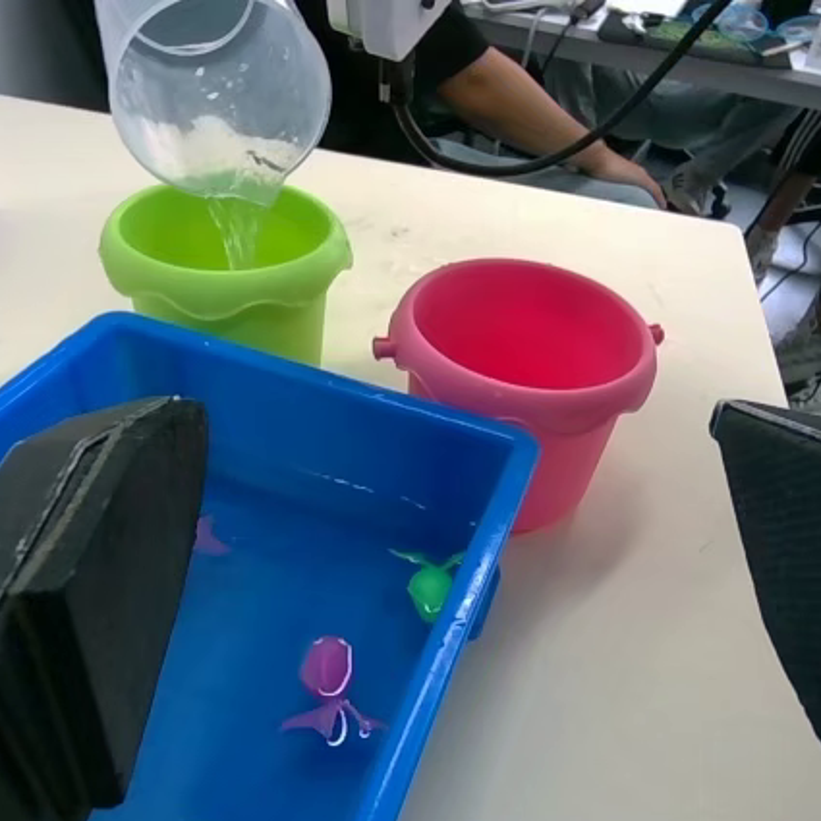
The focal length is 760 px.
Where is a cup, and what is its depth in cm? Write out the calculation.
Position in the image: (219, 87)
Endpoints: (111, 102), (329, 102)
Size in pixels = 329 - 111 = 218 px
Physical size ≈ 9.3 cm
Distance = focal length * physical size / size in pixels = 760 * 9.3 / 218 = 32.4 cm
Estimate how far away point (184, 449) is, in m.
0.089
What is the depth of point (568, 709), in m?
0.285
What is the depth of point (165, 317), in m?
0.338
